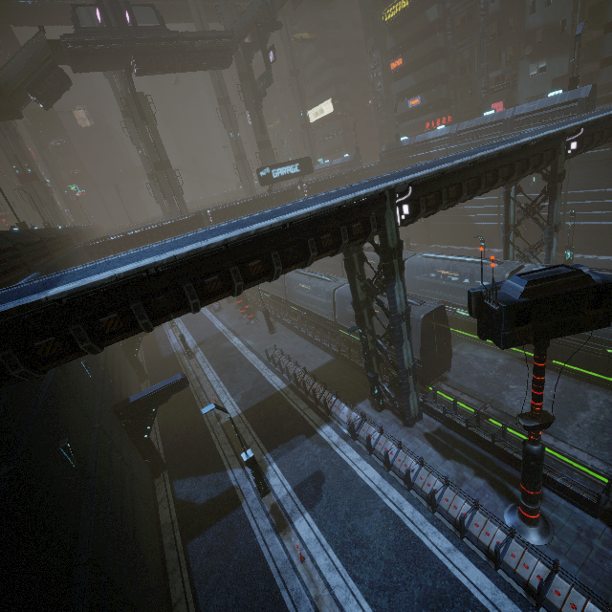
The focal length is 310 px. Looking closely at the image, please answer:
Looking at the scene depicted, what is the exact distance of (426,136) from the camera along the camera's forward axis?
38156 millimetres

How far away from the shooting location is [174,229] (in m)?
34.9

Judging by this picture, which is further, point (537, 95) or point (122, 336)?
point (537, 95)

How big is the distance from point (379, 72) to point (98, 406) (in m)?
61.9

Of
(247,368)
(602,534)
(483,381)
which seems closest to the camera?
(602,534)

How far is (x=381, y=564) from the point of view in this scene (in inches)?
430

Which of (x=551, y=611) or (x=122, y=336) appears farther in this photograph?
(x=551, y=611)

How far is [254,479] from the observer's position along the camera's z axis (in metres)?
13.9

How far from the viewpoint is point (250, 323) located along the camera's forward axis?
32.9 m

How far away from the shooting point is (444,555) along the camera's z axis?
10.7 meters

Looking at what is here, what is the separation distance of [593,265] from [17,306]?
37341 mm

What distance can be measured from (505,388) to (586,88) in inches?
1046

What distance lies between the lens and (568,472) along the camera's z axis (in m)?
13.1

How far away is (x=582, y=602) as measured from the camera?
848 cm

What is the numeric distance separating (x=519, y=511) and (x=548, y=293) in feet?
28.4

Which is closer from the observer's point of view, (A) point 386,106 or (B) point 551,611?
(B) point 551,611

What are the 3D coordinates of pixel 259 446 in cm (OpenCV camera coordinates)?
(-261, 790, 1725)

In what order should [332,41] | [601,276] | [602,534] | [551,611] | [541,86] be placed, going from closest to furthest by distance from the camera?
1. [601,276]
2. [551,611]
3. [602,534]
4. [541,86]
5. [332,41]

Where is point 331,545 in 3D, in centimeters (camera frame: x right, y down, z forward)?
(98, 928, 1185)

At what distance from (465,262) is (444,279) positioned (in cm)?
208

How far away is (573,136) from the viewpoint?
1755cm

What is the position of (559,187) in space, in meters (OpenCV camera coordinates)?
(15.21, -7.07, 18.33)

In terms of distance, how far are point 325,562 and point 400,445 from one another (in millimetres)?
5435
